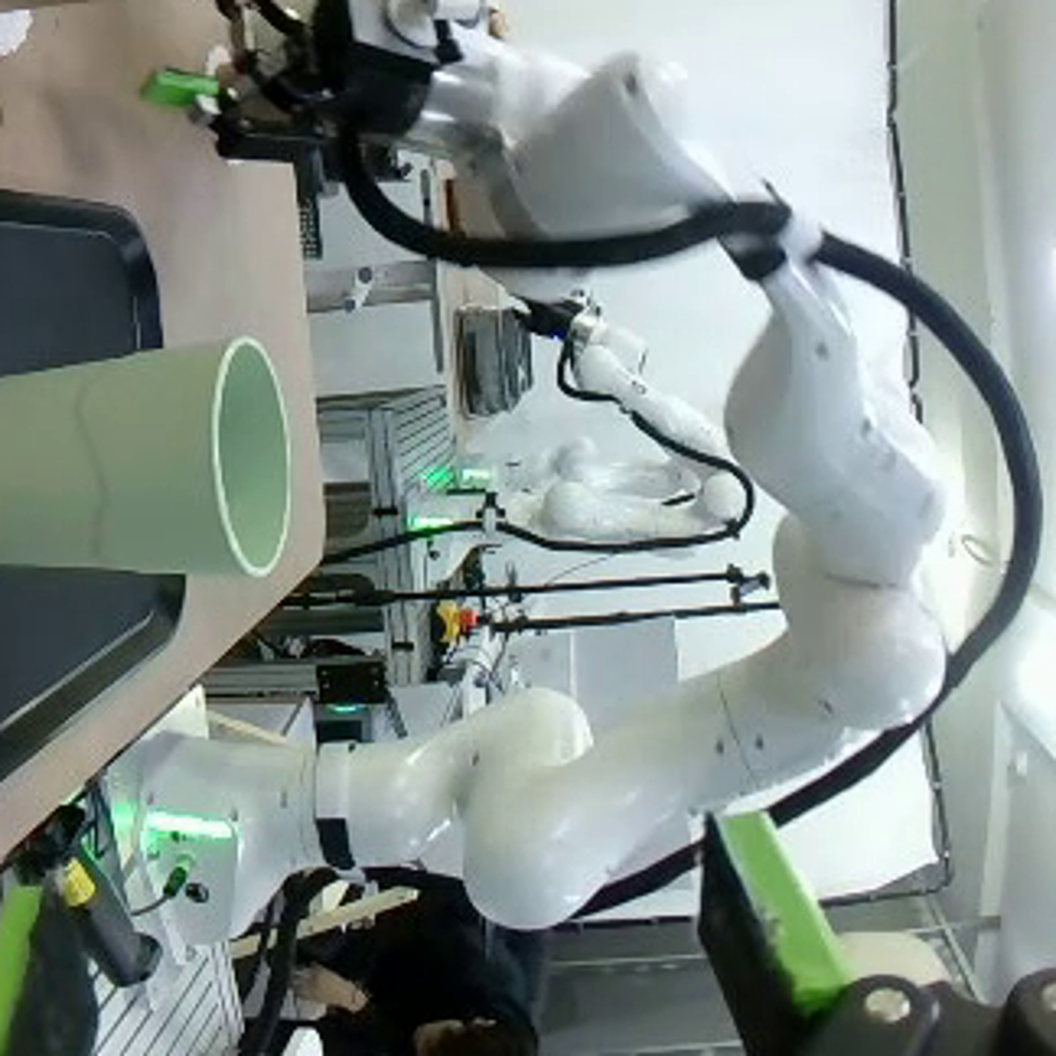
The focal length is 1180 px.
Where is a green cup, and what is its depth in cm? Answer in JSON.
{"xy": [66, 500], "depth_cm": 39.6}
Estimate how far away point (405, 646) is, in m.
2.589
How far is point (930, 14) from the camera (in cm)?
360.0
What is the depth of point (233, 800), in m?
0.969
